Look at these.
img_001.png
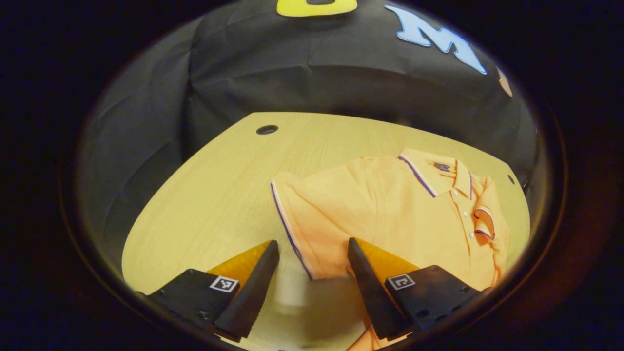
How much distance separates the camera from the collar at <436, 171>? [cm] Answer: 23.5cm.
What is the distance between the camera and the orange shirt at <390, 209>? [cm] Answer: 17.8cm.
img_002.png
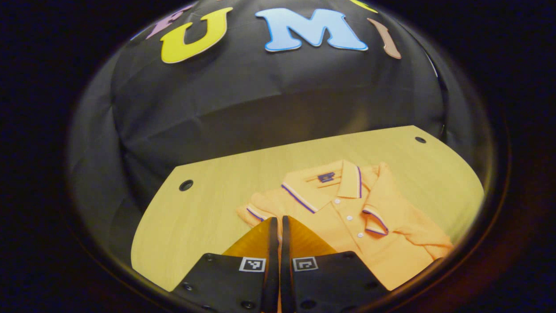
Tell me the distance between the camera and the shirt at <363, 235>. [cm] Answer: 16.2cm.
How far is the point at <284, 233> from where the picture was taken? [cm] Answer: 10.3cm.
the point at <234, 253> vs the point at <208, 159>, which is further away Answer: The point at <208, 159>.
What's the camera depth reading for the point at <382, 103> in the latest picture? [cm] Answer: 45.2cm.
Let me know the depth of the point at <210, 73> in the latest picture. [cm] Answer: 38.7cm.
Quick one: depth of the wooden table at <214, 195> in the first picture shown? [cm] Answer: 20.4cm.
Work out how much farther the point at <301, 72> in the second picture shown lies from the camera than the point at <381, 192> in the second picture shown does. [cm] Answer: 19.4cm.
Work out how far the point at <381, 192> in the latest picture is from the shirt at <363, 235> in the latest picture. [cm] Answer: 9.9cm.
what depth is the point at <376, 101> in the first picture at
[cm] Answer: 39.4cm.
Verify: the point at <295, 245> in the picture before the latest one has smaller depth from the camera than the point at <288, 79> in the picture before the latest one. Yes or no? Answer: Yes.
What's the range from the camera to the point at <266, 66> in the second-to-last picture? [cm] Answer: 38.6cm.
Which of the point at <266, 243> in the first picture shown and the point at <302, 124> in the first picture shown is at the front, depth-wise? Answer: The point at <266, 243> in the first picture shown.
